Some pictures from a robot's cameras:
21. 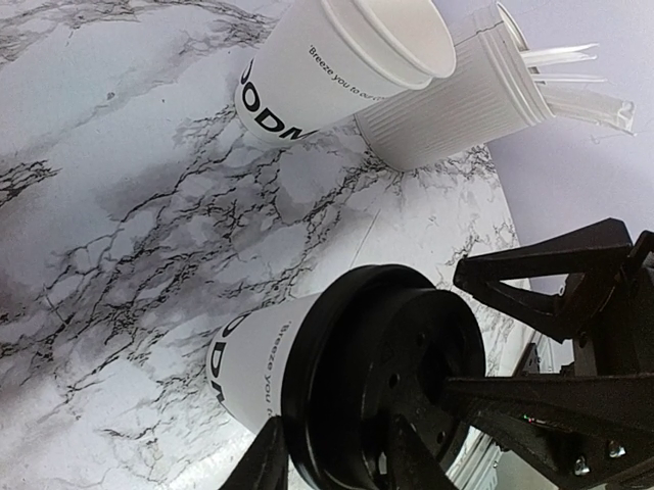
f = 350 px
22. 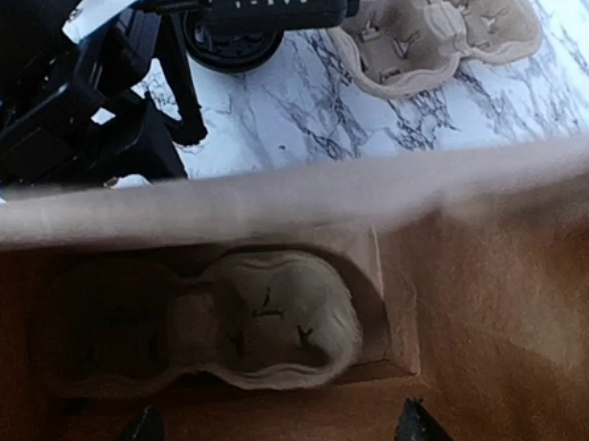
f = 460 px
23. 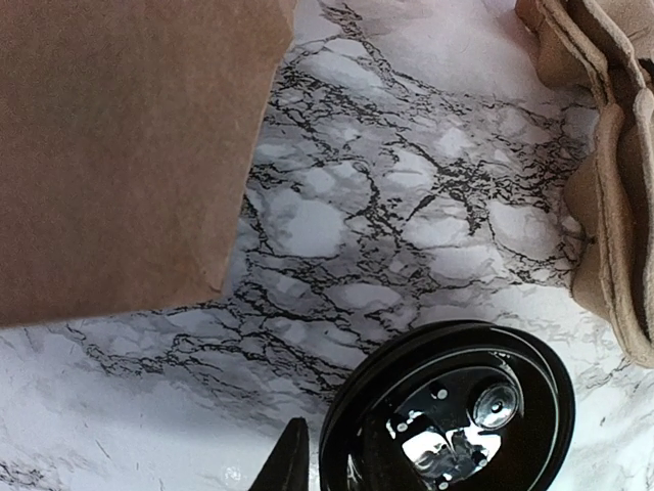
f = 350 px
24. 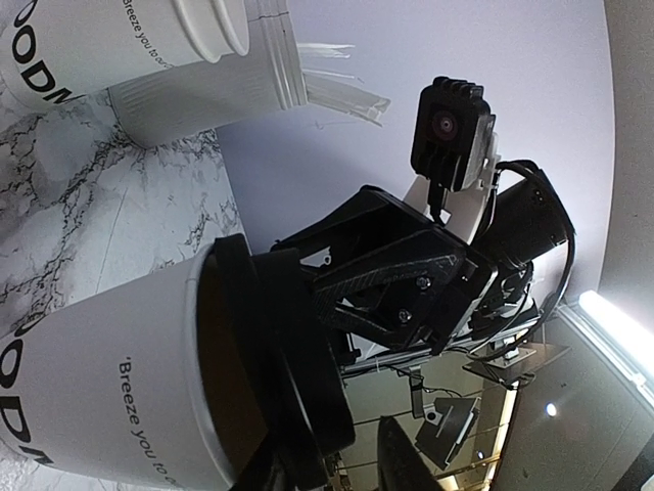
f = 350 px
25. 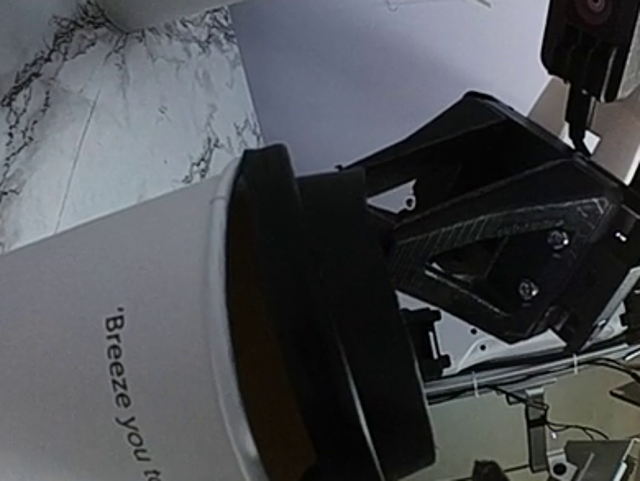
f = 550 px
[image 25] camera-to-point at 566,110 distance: 19.2 centimetres
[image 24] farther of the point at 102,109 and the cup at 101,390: the point at 102,109
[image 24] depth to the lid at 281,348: 7.7 centimetres
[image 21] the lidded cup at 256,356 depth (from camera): 11.6 centimetres
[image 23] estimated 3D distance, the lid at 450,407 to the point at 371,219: 7.3 centimetres
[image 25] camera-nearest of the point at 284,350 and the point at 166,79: the point at 284,350
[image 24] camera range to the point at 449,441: 71.5 centimetres
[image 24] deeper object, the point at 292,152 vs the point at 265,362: the point at 292,152
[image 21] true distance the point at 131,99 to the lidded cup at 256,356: 16.5 centimetres
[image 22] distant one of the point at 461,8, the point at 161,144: the point at 461,8
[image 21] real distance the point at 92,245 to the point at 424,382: 16.3 centimetres
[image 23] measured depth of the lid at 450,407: 10.6 centimetres
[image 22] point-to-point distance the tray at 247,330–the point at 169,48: 17.4 centimetres
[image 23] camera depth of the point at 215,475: 11.2 centimetres
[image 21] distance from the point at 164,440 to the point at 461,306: 16.1 centimetres
